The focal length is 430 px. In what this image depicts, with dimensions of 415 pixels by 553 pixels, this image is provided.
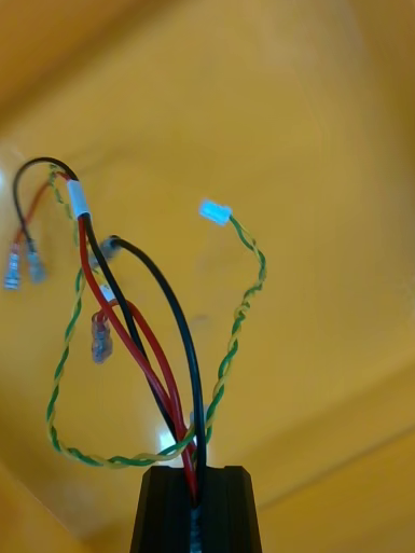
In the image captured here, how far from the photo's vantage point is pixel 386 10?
18.1 centimetres

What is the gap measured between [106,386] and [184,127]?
0.140 meters

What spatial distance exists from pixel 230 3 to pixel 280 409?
8.01 inches

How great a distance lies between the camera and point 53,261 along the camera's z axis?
205 mm

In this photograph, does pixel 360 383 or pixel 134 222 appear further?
pixel 360 383

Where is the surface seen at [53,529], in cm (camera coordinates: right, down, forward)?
(-9.2, 15.1, 25.1)

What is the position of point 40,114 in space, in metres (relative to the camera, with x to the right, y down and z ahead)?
(-0.073, -0.071, 0.183)

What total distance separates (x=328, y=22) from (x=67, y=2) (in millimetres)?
107

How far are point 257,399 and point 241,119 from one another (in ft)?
0.487

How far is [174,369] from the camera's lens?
0.752 ft

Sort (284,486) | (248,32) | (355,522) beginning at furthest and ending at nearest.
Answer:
1. (284,486)
2. (355,522)
3. (248,32)

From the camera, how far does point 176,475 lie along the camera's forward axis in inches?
3.95

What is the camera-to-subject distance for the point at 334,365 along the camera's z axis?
23.7cm

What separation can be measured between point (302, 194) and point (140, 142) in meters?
0.079

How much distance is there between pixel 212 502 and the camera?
0.304ft

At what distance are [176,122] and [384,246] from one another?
0.392ft

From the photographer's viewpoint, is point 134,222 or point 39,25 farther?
point 134,222

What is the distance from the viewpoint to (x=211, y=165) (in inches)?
7.72

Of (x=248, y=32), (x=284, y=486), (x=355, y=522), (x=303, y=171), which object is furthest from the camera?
(x=284, y=486)

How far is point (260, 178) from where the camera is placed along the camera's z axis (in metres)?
0.200

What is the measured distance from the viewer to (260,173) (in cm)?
19.9

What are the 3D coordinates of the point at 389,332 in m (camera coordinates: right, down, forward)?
(0.099, 0.030, 0.232)

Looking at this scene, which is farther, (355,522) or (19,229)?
(355,522)
